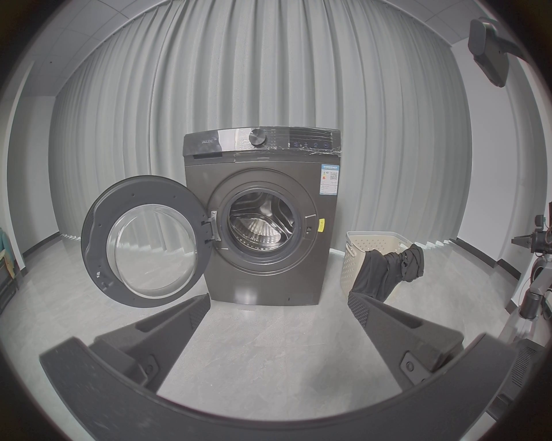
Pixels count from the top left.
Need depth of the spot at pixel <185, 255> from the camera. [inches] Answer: Roughly 19.3 inches.
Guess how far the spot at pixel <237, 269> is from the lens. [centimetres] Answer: Roughly 65.3 centimetres.
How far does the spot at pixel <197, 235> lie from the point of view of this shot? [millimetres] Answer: Roughly 514 millimetres.
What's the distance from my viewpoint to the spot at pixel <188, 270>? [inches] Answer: Roughly 19.6 inches.
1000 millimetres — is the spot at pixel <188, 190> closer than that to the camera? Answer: Yes.
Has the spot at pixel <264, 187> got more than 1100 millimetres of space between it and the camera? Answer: No.
